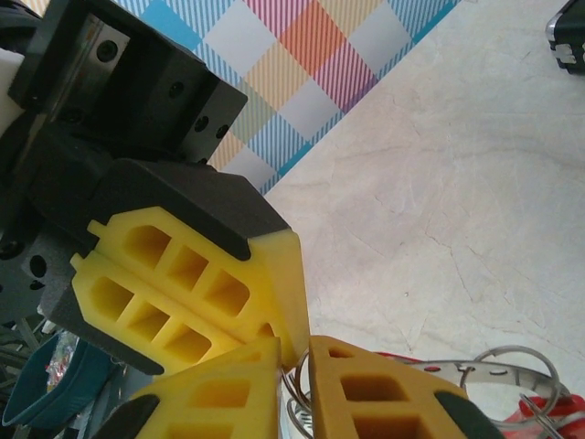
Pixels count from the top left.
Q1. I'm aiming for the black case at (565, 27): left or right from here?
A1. Right

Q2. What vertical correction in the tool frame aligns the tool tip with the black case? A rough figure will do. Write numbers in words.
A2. Three inches up

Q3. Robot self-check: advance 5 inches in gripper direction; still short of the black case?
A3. Yes

